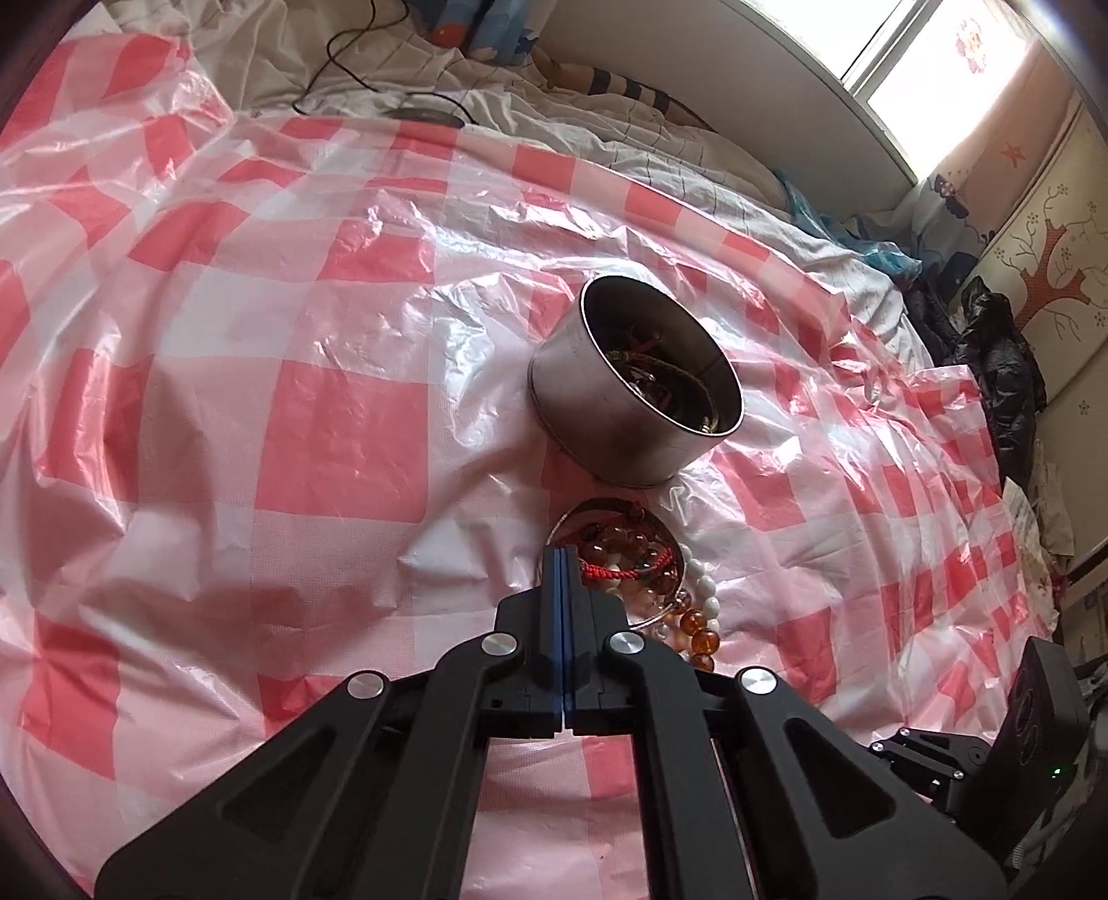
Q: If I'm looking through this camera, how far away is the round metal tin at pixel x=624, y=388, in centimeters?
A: Roughly 15.8 centimeters.
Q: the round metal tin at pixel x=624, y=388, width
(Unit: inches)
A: Roughly 3.4 inches.
